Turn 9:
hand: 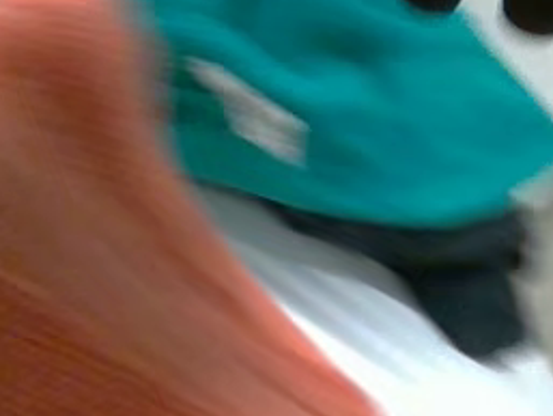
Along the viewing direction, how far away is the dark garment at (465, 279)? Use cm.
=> Approx. 48.5 cm
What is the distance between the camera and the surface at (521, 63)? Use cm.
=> Approx. 81.7 cm
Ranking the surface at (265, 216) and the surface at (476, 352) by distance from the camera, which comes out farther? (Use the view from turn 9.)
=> The surface at (476, 352)
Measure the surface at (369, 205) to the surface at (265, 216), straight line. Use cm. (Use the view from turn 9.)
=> Approx. 5.0 cm
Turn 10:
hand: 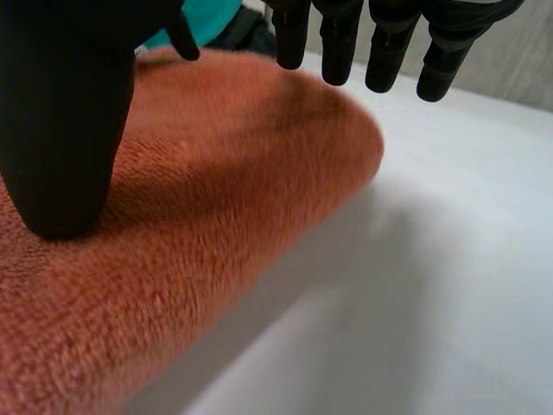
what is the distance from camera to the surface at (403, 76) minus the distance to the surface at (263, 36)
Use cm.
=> Approx. 12.7 cm
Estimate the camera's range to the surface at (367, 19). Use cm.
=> Approx. 66.4 cm
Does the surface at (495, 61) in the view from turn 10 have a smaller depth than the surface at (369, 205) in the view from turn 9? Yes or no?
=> No
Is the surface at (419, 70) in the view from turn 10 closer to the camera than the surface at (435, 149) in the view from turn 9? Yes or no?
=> No
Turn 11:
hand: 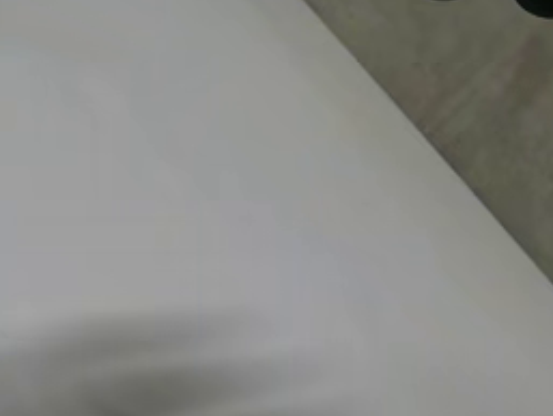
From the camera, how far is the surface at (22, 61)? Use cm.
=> Approx. 34.0 cm
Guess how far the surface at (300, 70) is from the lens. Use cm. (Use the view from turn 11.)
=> Approx. 61.4 cm
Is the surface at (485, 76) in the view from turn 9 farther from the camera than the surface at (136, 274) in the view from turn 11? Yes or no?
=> Yes
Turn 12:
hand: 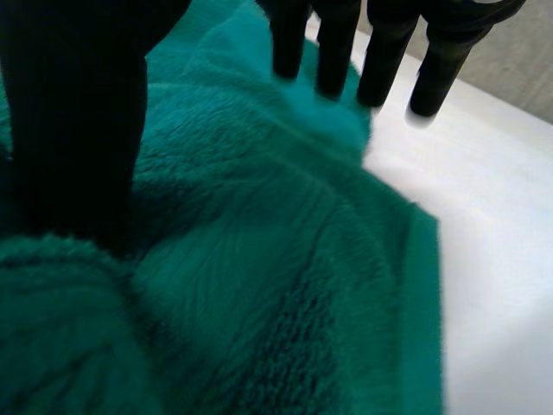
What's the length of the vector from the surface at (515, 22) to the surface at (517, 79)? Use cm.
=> Approx. 7.7 cm
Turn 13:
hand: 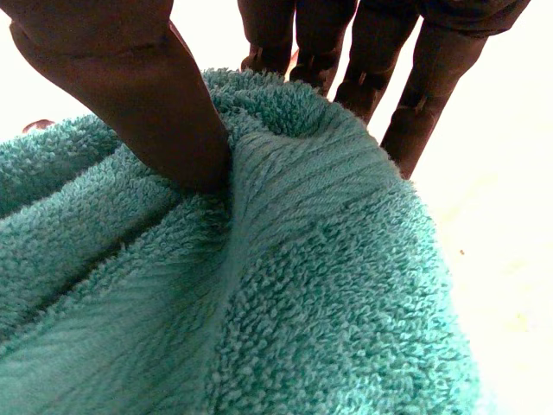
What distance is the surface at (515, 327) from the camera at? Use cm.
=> Approx. 53.1 cm
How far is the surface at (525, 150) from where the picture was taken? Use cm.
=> Approx. 58.9 cm
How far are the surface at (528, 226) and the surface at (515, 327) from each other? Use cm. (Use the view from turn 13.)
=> Approx. 16.5 cm
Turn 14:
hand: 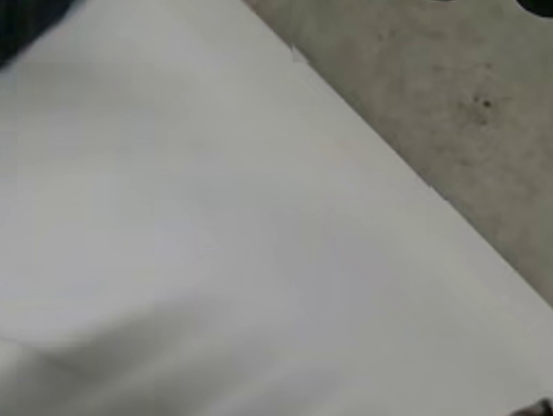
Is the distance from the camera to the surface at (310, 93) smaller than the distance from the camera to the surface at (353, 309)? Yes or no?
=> No
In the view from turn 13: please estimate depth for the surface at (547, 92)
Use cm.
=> Approx. 59.5 cm
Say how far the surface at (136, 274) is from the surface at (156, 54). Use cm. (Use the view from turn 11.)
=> Approx. 18.9 cm
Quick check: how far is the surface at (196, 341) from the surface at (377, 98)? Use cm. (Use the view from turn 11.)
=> Approx. 48.9 cm
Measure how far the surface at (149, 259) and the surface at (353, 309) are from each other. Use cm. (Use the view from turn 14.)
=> Approx. 12.6 cm
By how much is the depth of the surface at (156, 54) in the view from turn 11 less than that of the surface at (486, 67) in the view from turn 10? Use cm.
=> 10.9 cm
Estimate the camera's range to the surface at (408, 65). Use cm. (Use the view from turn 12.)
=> Approx. 53.3 cm
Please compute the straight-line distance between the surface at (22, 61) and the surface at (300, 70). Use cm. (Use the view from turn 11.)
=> Approx. 30.0 cm
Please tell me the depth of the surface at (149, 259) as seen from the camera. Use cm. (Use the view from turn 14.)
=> Approx. 32.1 cm
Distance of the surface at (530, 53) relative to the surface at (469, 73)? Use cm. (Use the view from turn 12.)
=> Approx. 8.1 cm
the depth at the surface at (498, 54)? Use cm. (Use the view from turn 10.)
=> Approx. 53.2 cm
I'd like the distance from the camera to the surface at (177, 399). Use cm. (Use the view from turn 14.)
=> Approx. 26.8 cm
